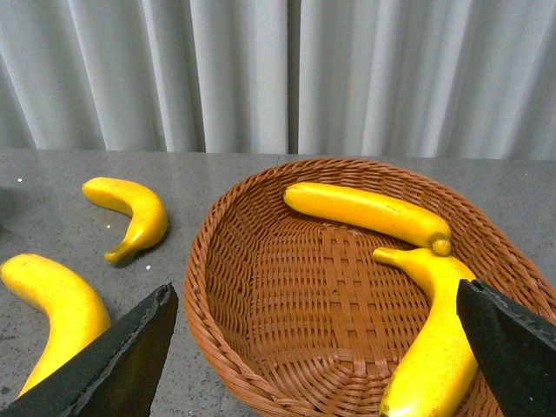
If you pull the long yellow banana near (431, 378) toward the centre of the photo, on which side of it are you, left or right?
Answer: Left.
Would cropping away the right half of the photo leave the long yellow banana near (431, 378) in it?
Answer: No.
